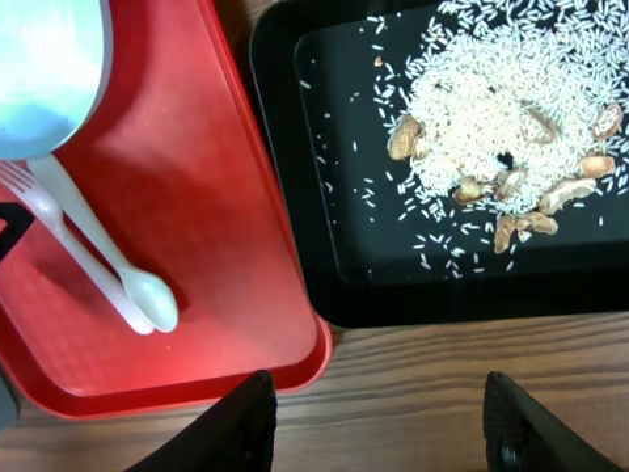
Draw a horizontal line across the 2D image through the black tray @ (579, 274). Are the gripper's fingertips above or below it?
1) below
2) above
1)
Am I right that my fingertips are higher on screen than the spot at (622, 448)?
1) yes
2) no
1)
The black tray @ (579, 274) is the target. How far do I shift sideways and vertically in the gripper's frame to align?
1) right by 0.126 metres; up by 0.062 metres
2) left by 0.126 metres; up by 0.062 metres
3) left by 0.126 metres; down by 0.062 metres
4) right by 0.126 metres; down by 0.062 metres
4)
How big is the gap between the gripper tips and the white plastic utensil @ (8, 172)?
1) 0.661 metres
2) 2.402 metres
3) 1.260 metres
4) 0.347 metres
4)
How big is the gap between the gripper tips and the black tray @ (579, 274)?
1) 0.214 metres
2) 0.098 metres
1)
